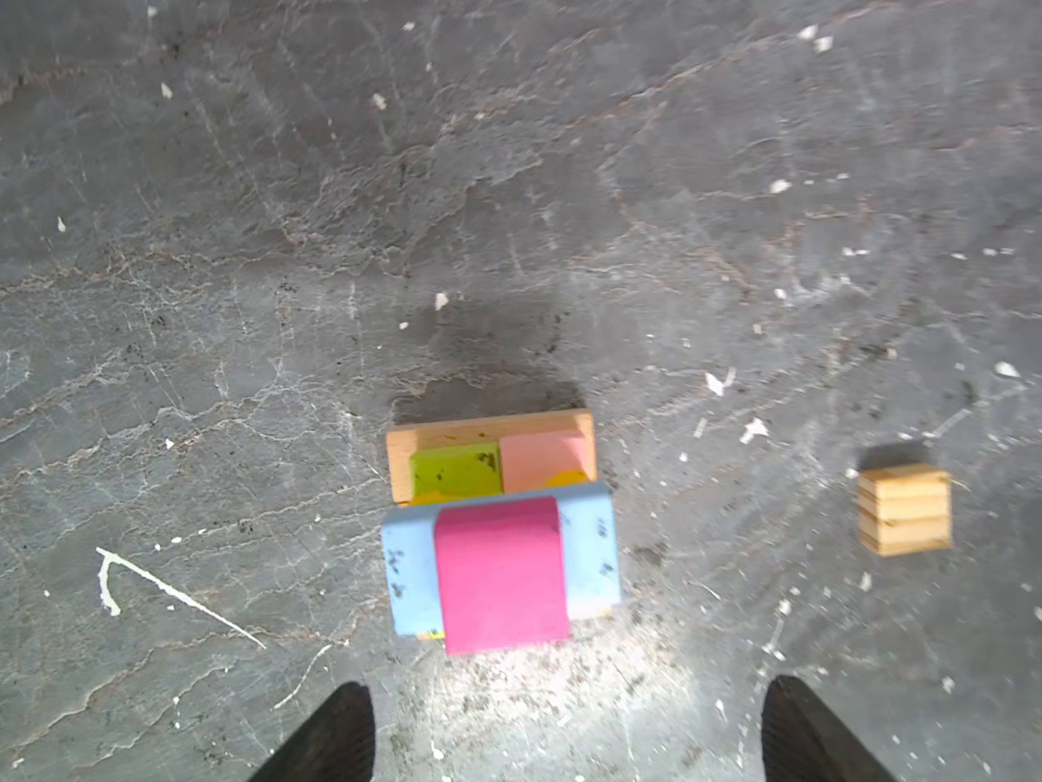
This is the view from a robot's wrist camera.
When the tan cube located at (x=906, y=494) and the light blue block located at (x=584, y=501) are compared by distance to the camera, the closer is the light blue block.
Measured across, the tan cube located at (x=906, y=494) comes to 0.034 meters.
